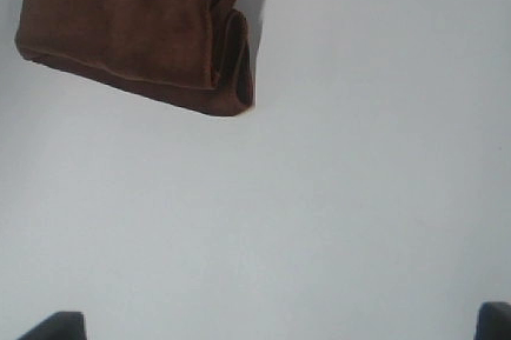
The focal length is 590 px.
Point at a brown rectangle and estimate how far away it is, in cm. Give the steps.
Pixel: (135, 24)
Edges: (22, 9), (248, 35)
Size in pixels = √((248 - 22)² + (35 - 9)²) = 227 px
Real size ≈ 16.4 cm
Distance from the camera = focal length × real size / size in pixels = 590 × 16.4 / 227 = 42.6 cm
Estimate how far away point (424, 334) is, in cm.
39.0
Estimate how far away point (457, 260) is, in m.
0.387
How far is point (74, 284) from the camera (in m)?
0.452
